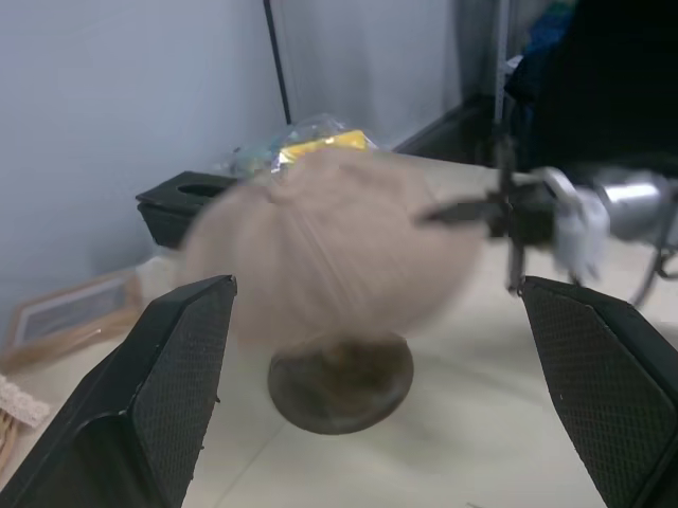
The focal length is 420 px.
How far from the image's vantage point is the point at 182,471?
0.234 ft

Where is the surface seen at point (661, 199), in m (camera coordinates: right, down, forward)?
(0.225, -0.040, 0.284)

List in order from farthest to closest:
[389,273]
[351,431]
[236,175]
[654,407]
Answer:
[236,175] → [351,431] → [389,273] → [654,407]

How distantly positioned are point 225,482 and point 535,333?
14.71 inches

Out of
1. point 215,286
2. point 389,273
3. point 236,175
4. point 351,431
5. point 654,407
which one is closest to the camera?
point 654,407

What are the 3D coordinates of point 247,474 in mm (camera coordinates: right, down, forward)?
(-84, 204, 385)

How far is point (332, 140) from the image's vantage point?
0.80 meters

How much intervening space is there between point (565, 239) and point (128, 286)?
1.983ft

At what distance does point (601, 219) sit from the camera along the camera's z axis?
0.27m

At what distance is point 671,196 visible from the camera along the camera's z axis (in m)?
0.28

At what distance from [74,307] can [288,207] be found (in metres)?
0.49

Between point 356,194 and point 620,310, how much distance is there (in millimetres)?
237

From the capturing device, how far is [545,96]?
808 mm

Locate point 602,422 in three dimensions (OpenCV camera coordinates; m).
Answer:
(0.046, 0.029, 0.072)

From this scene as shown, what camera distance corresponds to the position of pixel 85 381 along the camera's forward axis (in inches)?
2.46

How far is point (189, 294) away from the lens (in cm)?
8.2

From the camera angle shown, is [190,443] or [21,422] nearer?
[190,443]

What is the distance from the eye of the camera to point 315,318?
11.01 inches

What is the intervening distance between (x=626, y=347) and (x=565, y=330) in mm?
17

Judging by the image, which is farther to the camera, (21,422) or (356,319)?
(21,422)

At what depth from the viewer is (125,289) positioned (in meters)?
0.64

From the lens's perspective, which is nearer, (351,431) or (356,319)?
(356,319)

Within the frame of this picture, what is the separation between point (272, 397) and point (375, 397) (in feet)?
0.36
